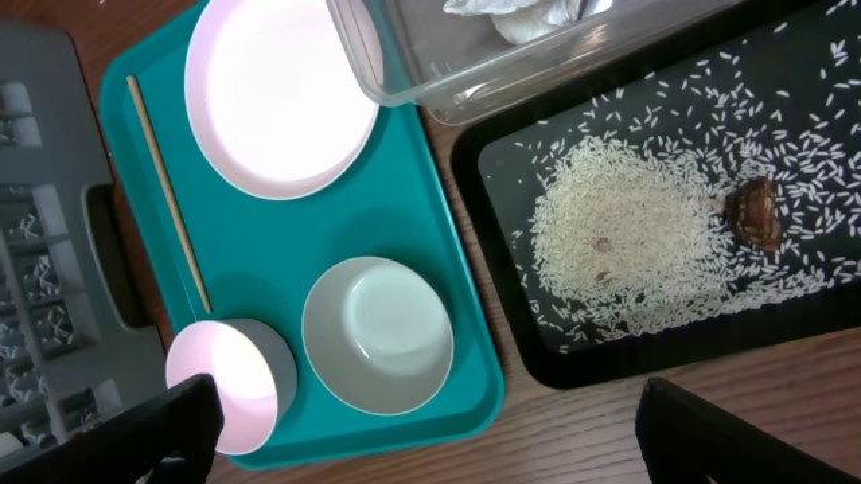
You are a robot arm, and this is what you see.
### In the picture, is moving to the teal tray seen at <267, 244> from the centre a move away from or towards the right edge?
Away from.

### Measuring x from the photo's centre, increasing to the right, is the teal tray seen at <267, 244>'s horizontal error positive or negative?
Negative.

